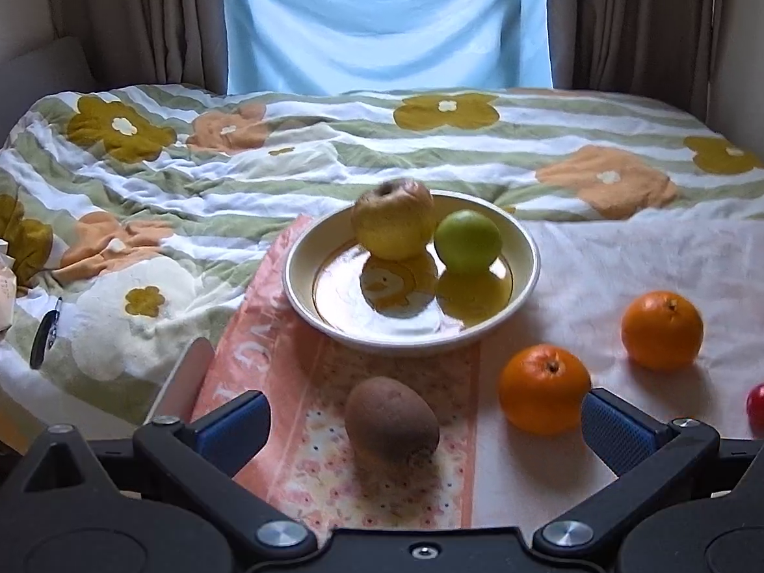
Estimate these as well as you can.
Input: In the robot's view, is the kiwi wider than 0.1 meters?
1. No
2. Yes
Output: 1.
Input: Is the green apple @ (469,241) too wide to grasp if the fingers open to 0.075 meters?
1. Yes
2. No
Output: 2.
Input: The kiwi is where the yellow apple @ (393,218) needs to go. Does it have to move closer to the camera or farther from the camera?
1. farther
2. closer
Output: 2.
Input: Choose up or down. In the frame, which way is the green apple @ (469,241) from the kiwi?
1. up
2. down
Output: 1.
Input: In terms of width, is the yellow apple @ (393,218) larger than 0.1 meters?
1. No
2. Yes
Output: 1.
